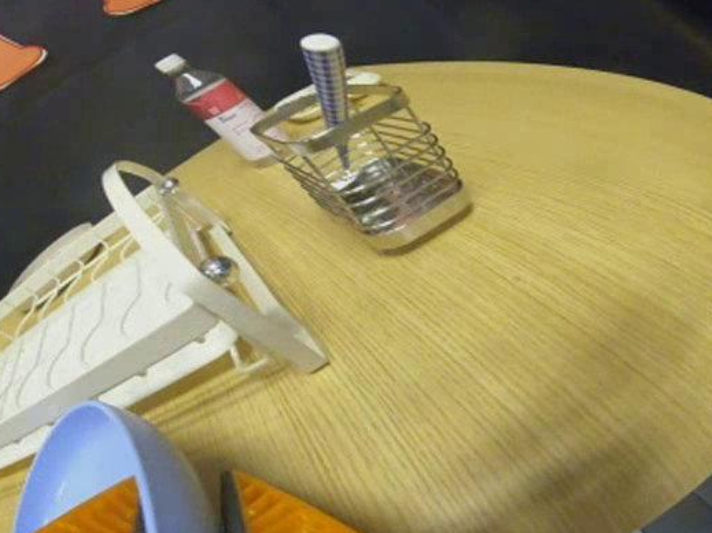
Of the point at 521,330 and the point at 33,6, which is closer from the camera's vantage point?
the point at 521,330

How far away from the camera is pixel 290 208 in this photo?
0.385m

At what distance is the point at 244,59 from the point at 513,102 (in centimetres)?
56.7

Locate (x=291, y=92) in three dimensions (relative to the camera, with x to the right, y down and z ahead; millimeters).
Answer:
(-91, -376, 793)

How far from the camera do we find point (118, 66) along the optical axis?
0.633 metres

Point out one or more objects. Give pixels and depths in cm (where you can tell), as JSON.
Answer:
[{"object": "pale blue plate", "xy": [103, 465]}, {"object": "wooden table", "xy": [515, 362], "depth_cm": 17.7}, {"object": "white dish rack", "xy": [89, 343]}, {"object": "wire basket", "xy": [371, 156]}, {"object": "small bottle", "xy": [220, 104], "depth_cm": 44.0}, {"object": "spoon", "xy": [329, 81]}]

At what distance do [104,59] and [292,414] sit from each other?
0.745m

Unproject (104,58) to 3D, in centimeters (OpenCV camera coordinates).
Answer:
(-37.7, -43.5, 61.5)

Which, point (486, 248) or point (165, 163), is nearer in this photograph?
point (486, 248)

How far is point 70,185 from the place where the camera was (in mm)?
684

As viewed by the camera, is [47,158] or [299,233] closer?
[299,233]

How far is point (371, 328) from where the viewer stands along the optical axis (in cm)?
22.7

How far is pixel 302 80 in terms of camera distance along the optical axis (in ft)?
2.599

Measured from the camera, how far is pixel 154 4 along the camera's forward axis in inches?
24.05

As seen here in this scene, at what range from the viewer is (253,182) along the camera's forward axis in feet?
1.582

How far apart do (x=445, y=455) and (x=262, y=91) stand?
781 mm

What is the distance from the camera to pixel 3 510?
21.6 centimetres

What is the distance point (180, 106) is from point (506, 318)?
0.724 meters
